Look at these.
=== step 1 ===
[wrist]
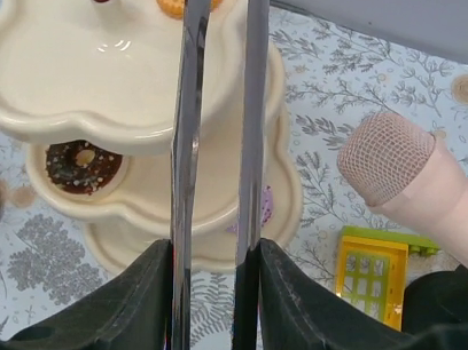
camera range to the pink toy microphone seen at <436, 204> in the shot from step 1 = 8.4 inches
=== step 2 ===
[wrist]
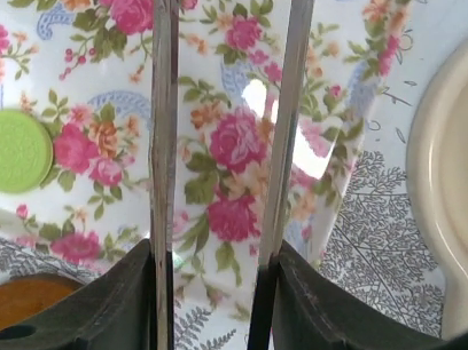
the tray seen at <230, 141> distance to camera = 9.3 inches
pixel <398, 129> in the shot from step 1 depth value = 8.5 inches
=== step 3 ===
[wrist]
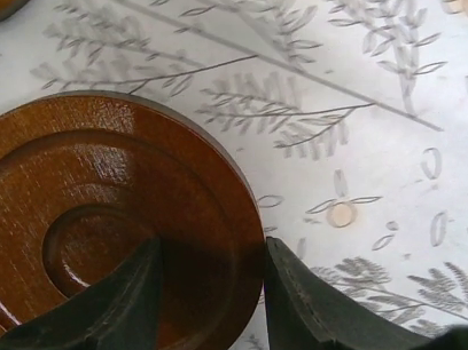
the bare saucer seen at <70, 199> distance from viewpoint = 5.5 inches
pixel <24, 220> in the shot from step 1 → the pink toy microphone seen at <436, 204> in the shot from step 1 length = 18.6 inches
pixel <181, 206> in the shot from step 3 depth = 5.5 inches
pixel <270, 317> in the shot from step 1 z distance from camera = 4.2 inches
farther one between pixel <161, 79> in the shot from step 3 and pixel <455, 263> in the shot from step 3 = pixel <455, 263> in the shot from step 3
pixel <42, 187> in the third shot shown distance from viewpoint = 5.4 inches
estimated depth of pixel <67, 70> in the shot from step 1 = 11.2 inches
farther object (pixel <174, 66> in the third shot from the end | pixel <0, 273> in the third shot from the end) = pixel <0, 273> in the third shot from the end
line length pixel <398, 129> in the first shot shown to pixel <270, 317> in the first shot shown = 5.5 inches
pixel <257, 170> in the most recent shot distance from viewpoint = 5.9 inches
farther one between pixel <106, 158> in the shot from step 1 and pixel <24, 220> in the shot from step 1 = pixel <24, 220> in the shot from step 1
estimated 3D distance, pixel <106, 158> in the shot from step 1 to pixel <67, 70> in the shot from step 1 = 3.8 inches
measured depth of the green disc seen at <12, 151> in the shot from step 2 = 9.5 inches
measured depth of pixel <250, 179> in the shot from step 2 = 9.3 inches
